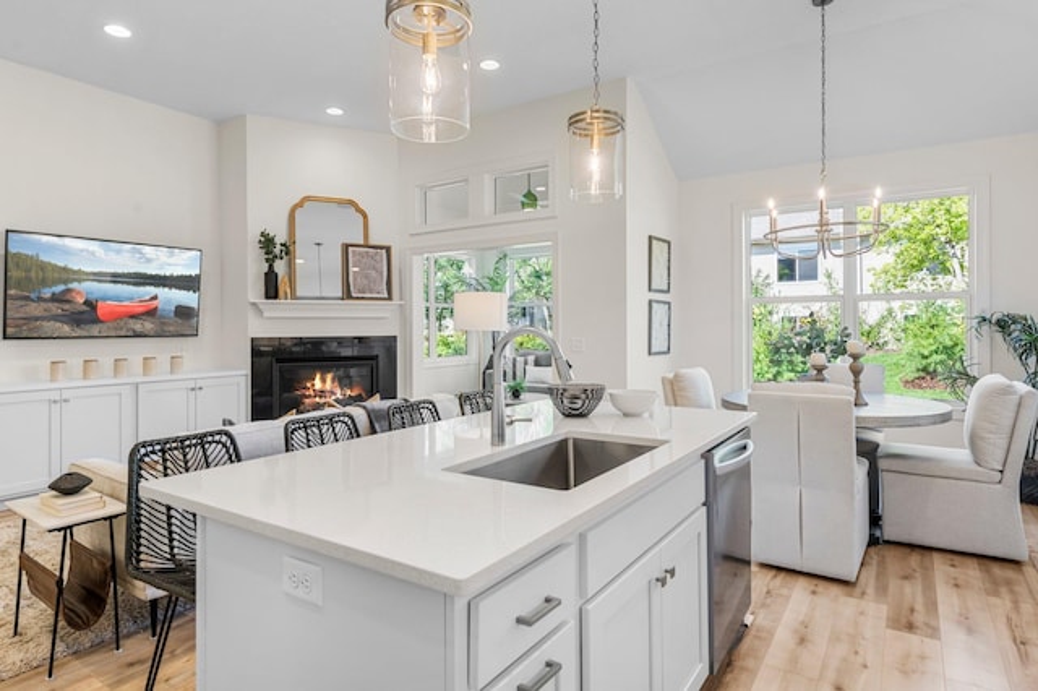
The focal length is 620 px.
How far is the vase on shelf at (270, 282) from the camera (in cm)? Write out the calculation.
Edge pixels: (270, 264), (271, 300)
Actual size: about 33.3 cm
Apparent size = sqrt((271 - 270)^2 + (300 - 264)^2) = 36 px
Distance = focal length * actual size / apparent size = 620 * 33.3 / 36 = 573.5 cm
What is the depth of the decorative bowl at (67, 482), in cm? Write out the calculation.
Edge pixels: (47, 487), (92, 481)
Actual size: about 17.1 cm
Apparent size = sqrt((92 - 47)^2 + (487 - 481)^2) = 45 px
Distance = focal length * actual size / apparent size = 620 * 17.1 / 45 = 235.6 cm
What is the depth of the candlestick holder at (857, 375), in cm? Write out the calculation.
Edge pixels: (855, 353), (859, 406)
Actual size: about 32.6 cm
Apparent size = sqrt((859 - 855)^2 + (406 - 353)^2) = 53 px
Distance = focal length * actual size / apparent size = 620 * 32.6 / 53 = 381.4 cm
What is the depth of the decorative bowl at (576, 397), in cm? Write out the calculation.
Edge pixels: (548, 392), (605, 392)
Actual size: about 22.7 cm
Apparent size = 605 - 548 = 57 px
Distance = focal length * actual size / apparent size = 620 * 22.7 / 57 = 246.9 cm
